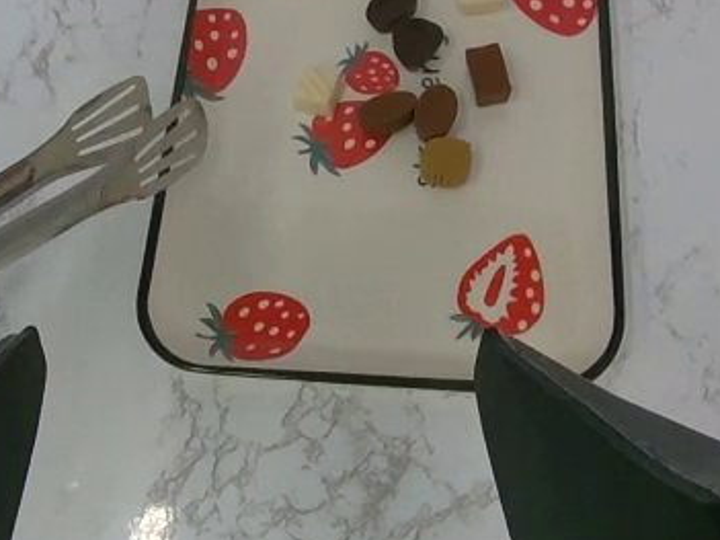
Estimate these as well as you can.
Along the camera's viewing axis, the spot at x=99, y=204 is 39 centimetres out.
From the camera's viewpoint, the closer of the spot at x=335, y=382 and the spot at x=304, y=17 is the spot at x=335, y=382.
The z-distance from the camera to the spot at x=224, y=270 is 47 centimetres.
From the viewpoint of this photo, the spot at x=23, y=235 is 37 centimetres away.
In this image, the depth of the spot at x=333, y=245 is roughly 47 centimetres.
Straight-line distance, the spot at x=99, y=204 to the spot at x=435, y=272: 19 centimetres.
Seen from the camera, the spot at x=435, y=272 lies at a depth of 46 centimetres.
The distance of the spot at x=304, y=17 from the spot at x=333, y=245 is about 17 centimetres.
